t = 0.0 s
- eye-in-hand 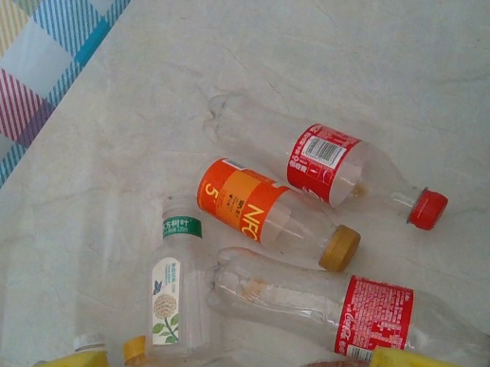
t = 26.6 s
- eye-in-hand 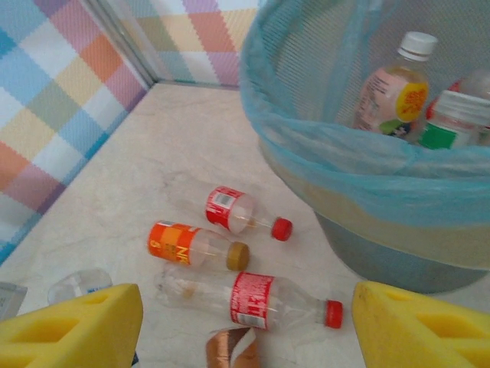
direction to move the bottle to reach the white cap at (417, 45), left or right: right
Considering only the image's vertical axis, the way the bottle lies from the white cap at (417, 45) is down.
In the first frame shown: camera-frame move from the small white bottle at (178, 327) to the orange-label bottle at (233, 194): 2 inches right, 5 inches up and 1 inch forward
